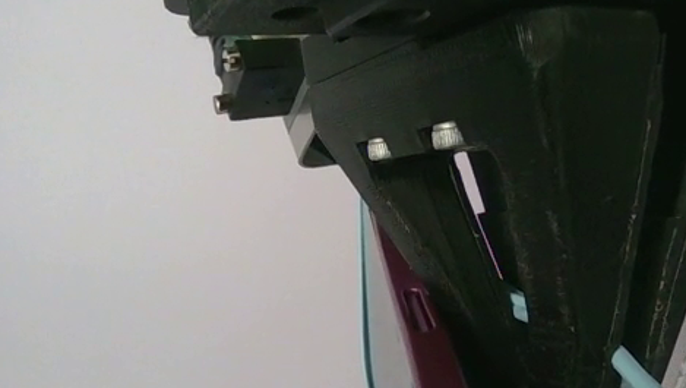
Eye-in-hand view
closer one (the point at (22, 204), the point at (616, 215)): point at (616, 215)
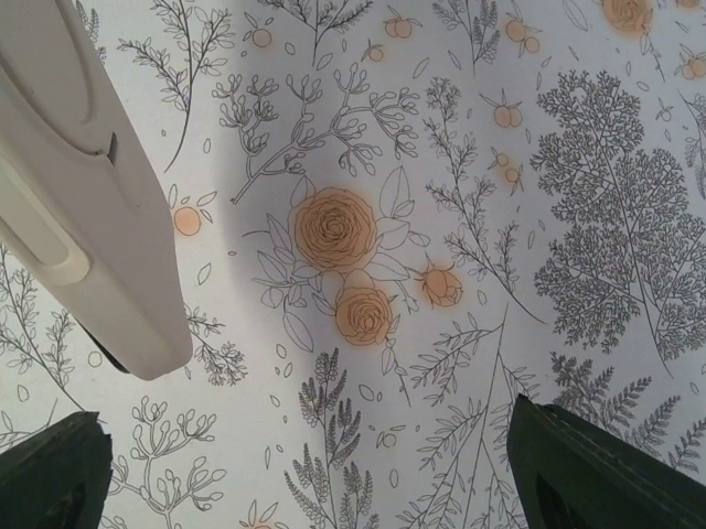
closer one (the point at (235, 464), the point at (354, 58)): point at (235, 464)
